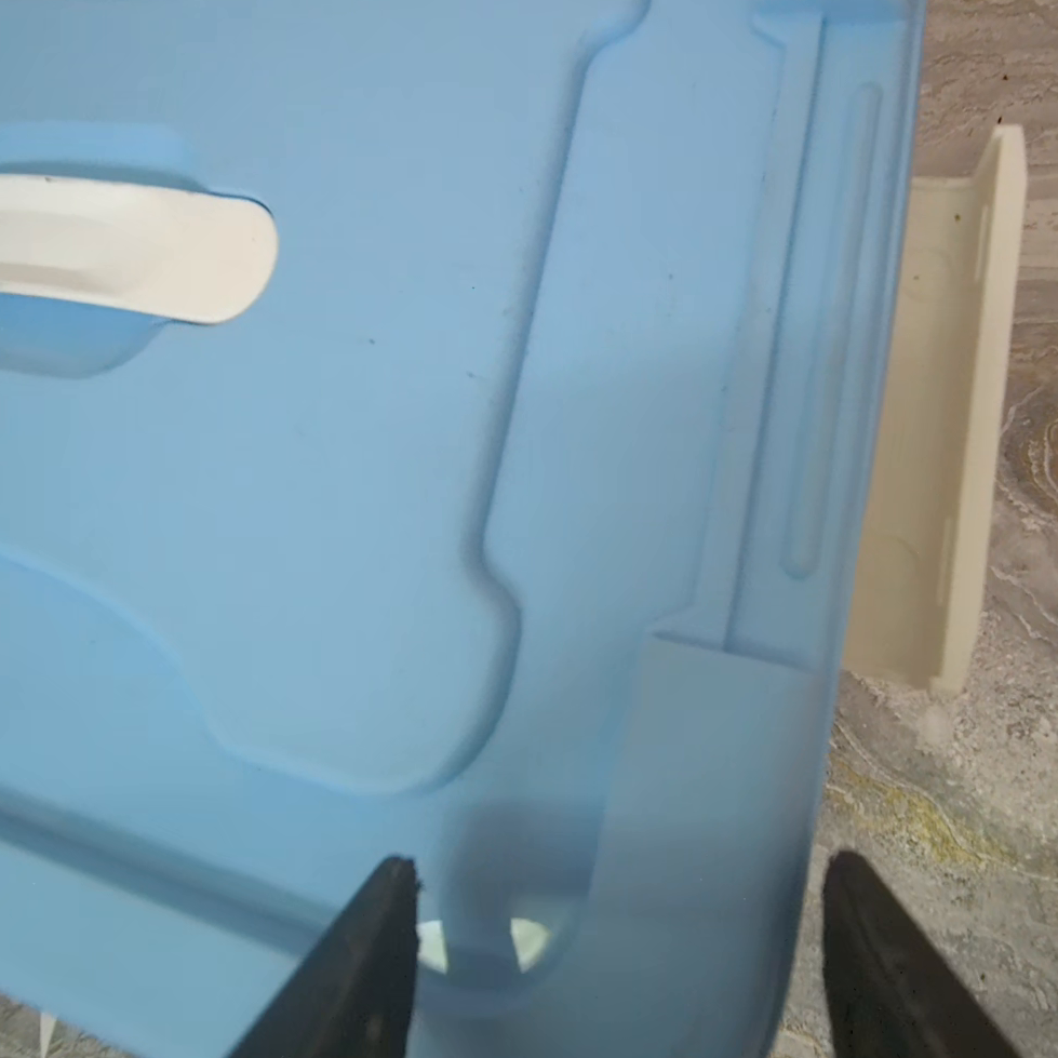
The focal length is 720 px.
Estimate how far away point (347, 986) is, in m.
0.071
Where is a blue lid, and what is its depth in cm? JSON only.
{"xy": [122, 617], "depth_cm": 12.6}
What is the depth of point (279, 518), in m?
0.123
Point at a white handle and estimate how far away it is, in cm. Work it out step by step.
Position in the image: (165, 253)
Endpoints: (60, 298), (73, 179)
Size in pixels = sqrt((73 - 60)^2 + (298 - 179)^2) = 120 px
Actual size: about 2.5 cm
Distance from the camera = focal length * actual size / size in pixels = 720 * 2.5 / 120 = 15.0 cm
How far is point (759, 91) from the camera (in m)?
0.120
